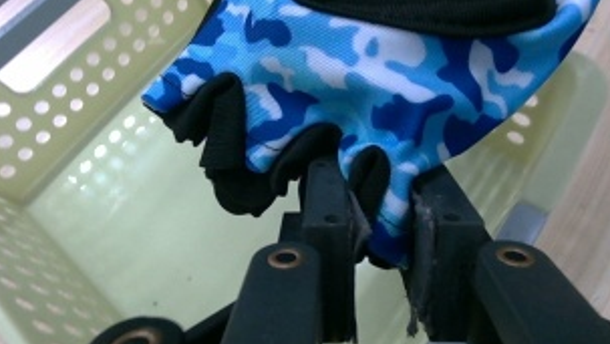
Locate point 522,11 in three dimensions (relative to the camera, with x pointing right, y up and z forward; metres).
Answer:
(0.041, 0.030, 0.077)

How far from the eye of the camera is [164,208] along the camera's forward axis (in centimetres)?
27.6

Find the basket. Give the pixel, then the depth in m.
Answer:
(35, 165), 0.305 m

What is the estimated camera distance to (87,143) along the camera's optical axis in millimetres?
316

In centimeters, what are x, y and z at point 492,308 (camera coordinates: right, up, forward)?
(2.7, -2.0, 6.2)

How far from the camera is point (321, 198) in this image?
0.083 m

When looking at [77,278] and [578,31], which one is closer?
[578,31]

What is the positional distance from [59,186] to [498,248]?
30.5 cm

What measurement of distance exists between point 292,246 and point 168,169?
0.764 feet

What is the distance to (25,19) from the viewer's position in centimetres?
26.7

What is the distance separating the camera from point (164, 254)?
26.1cm

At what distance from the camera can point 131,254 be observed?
26.7 cm

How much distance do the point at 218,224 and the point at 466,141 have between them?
7.68 inches

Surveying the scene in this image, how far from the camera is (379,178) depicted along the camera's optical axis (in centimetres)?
8.8

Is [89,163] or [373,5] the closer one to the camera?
[373,5]

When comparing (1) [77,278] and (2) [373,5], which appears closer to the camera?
(2) [373,5]

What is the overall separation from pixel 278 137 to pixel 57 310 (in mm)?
169

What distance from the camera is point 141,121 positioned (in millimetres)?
314

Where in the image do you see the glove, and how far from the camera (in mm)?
(365, 67), 83 mm
